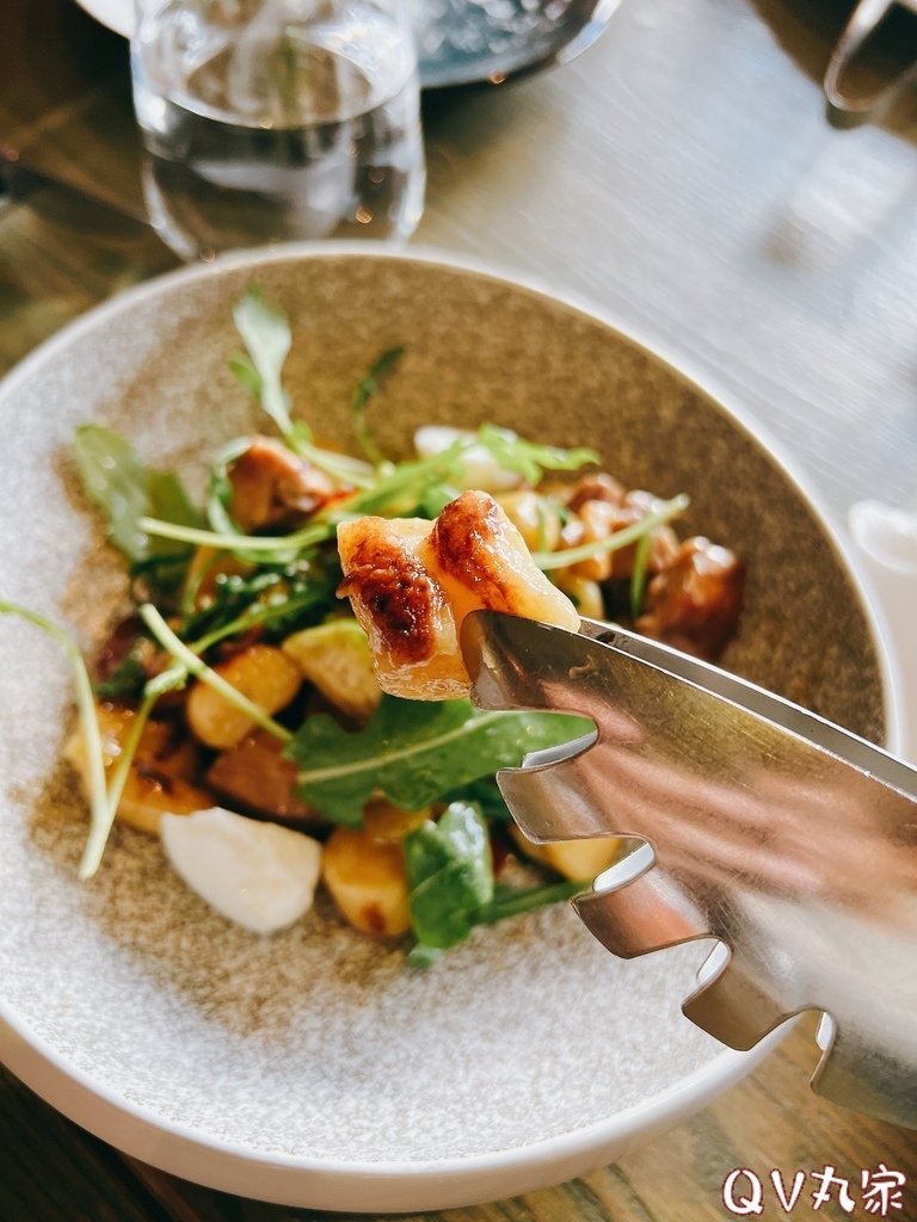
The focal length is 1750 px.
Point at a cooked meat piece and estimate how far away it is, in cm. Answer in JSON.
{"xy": [438, 591], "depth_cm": 33.9}
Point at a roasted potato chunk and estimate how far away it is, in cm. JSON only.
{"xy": [252, 683], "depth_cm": 44.8}
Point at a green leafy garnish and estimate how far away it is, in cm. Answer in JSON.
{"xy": [414, 753], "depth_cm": 42.2}
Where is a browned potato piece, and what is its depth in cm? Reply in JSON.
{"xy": [146, 769], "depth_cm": 44.1}
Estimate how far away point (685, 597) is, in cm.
45.5
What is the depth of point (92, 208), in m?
0.582
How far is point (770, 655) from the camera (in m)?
0.465
